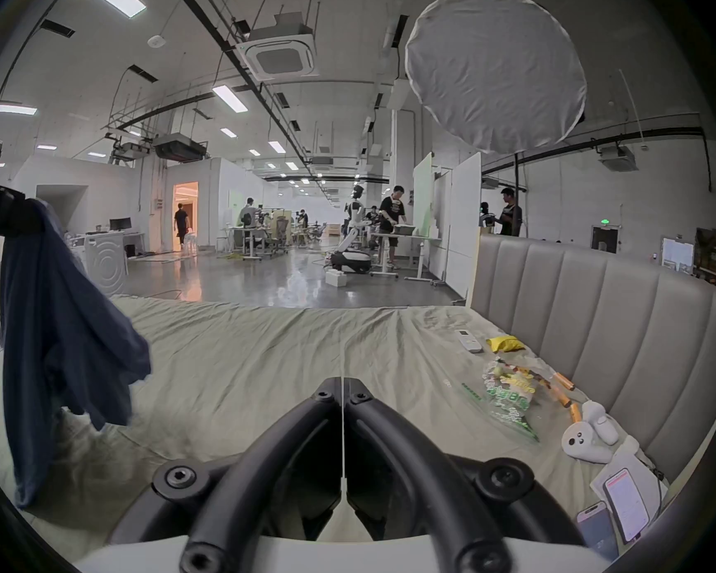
Given the spot at (295, 174) and the spot at (398, 226), return the one farther from the camera. The spot at (295, 174).
Distance of the spot at (274, 283) from the lens? 3.35 m.
Am I right that the spot at (398, 139) is closer to the camera than the spot at (236, 104), or not? No.
how far is the spot at (295, 174) from the spot at (398, 226) in real life 4.86 m.
